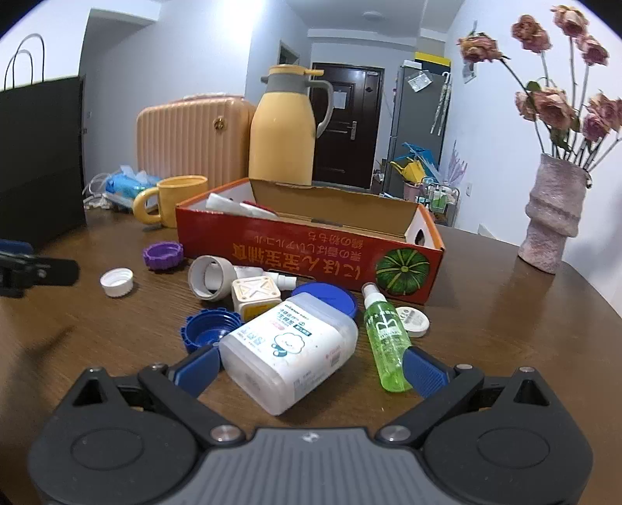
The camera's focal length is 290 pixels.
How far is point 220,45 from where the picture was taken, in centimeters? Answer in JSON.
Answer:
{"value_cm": 212.2}
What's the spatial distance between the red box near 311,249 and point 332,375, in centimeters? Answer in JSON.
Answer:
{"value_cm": 14.8}
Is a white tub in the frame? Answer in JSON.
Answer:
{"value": true}
